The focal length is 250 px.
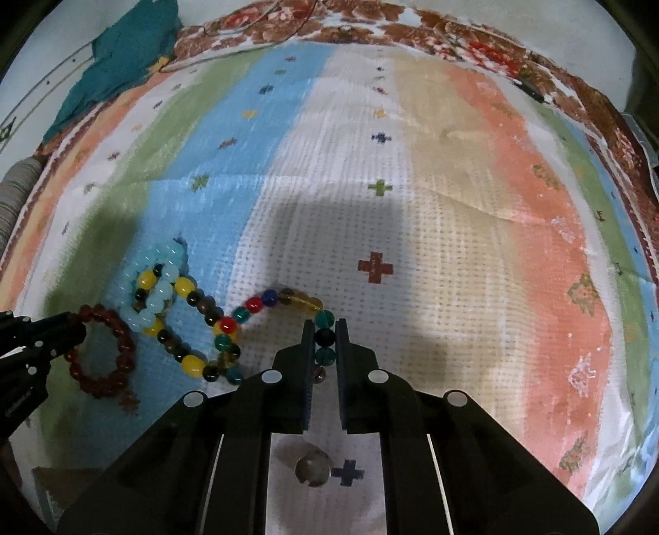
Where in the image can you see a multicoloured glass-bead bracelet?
(240,314)

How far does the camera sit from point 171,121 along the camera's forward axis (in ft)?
0.774

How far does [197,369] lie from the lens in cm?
12.1

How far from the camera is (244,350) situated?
0.127 metres

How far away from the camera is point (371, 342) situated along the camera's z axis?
12.8cm

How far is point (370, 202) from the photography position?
163mm

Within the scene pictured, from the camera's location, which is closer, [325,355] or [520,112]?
[325,355]

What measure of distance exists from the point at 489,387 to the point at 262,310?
0.138 metres

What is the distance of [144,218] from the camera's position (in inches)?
6.69

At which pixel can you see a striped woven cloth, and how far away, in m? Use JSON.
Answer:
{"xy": [453, 231], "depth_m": 0.153}

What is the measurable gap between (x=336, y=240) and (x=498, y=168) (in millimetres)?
177

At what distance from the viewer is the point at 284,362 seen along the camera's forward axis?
0.288ft

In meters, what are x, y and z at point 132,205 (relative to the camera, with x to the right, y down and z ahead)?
(-0.183, -0.059, 0.177)

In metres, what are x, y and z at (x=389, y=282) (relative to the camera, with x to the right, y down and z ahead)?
(0.034, 0.008, 0.140)

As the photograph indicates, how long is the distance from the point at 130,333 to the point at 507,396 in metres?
0.245

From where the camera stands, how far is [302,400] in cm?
7.0

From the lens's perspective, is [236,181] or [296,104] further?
[296,104]

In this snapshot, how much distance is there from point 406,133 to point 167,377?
26.7cm

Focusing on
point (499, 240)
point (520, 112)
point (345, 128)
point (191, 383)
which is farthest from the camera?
point (520, 112)
